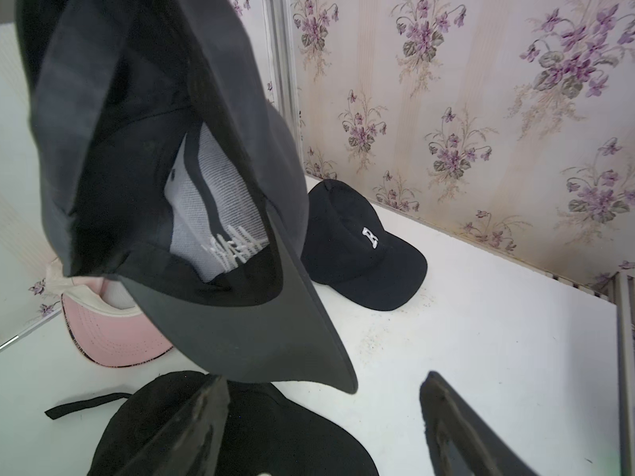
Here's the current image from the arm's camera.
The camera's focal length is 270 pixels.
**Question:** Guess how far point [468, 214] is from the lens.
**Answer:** 565 millimetres.

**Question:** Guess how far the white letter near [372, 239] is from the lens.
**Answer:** 443 millimetres.

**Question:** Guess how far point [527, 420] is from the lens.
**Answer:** 310 millimetres.

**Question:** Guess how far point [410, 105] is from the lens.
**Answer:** 526 millimetres.

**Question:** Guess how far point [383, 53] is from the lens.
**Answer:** 506 millimetres.

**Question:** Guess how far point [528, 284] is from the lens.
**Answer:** 440 millimetres.

